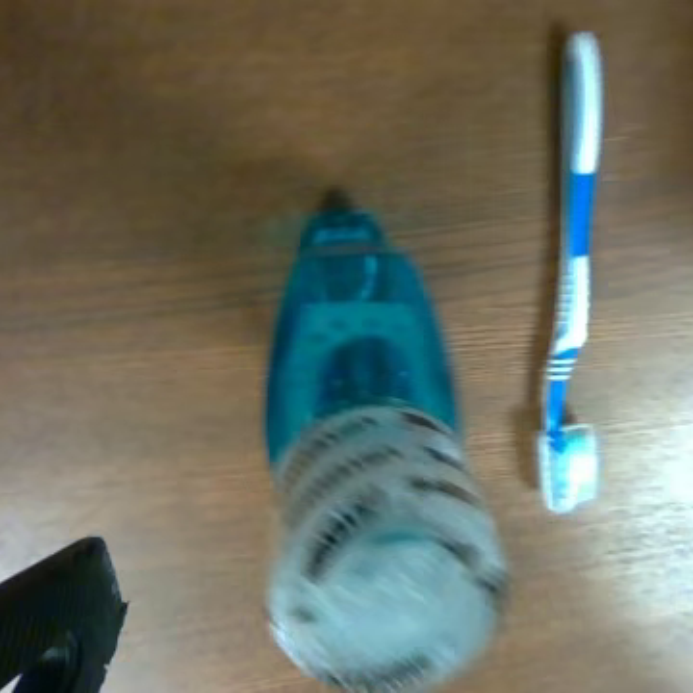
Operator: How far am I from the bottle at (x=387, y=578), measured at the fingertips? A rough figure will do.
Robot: 2cm
